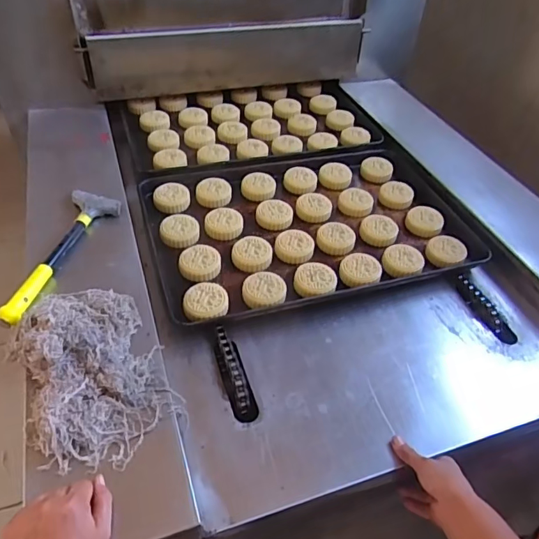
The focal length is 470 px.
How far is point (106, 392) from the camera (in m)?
0.569
